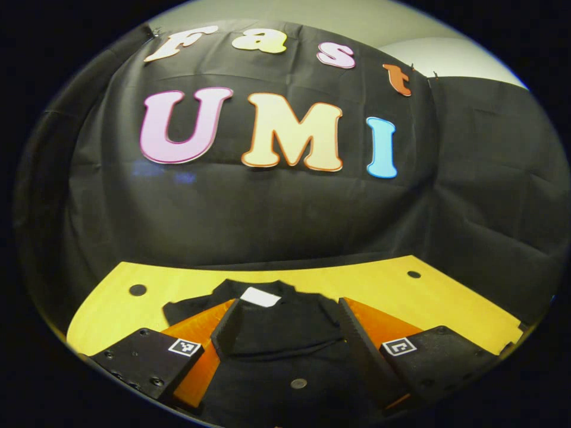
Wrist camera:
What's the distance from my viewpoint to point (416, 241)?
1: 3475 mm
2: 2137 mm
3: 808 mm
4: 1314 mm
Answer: 3: 808 mm
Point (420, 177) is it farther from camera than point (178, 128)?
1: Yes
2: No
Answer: 1: Yes
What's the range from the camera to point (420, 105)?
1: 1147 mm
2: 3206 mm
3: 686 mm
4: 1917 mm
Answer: 3: 686 mm
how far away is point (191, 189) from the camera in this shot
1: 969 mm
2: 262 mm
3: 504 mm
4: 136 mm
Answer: 3: 504 mm
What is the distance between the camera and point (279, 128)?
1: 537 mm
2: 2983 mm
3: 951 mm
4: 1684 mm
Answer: 1: 537 mm
